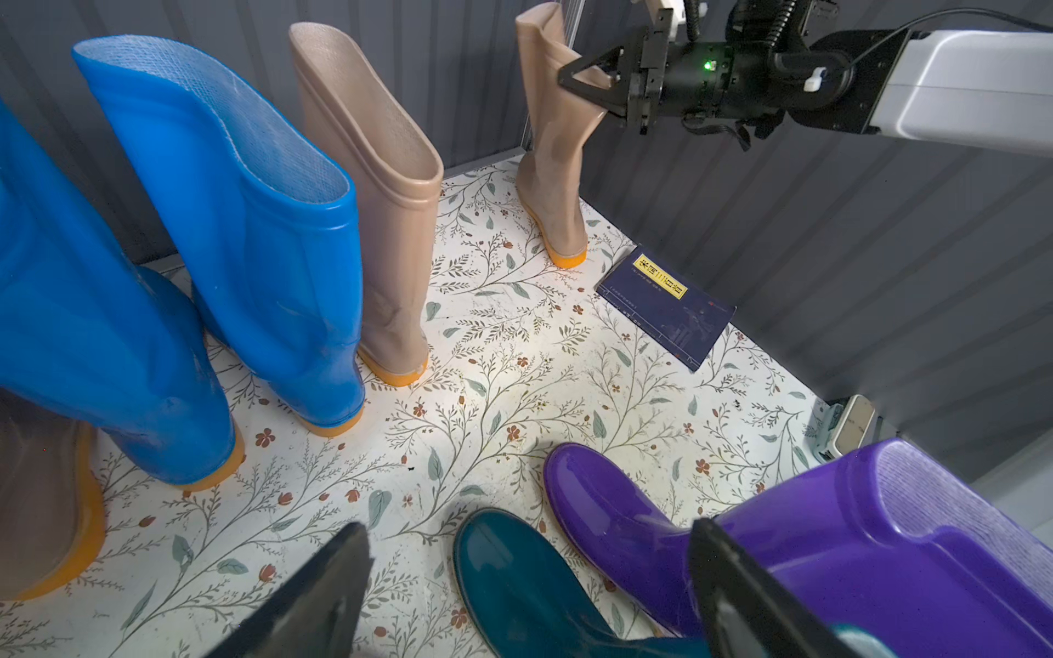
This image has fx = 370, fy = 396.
- If the camera may only move in a straight line, which of the dark blue book or the wall-side beige boot at (360,126) is the shorter trip to bump?
= the wall-side beige boot
- After a horizontal flip of the picture, would the dark blue book sit further to the left or right than the wall-side beige boot at (360,126)?
= left
- From the camera's view, which of right or left makes the statement 'the wall-side beige boot at (360,126) lies to the ___ of the glossy dark teal rubber boot at (535,615)' true?
= left
- Would the dark blue book need a longer hook than the bright blue rain boot at (254,199) to pull it in to the camera?
= yes
- With x set to the dark blue book's center column, would img[:, x:] contain the bright blue rain boot at (254,199)'s center?
= no
- After turning the picture upside down, would the glossy dark teal rubber boot at (535,615) end up nearer the bottom edge than the bright blue rain boot at (254,199)?
= no
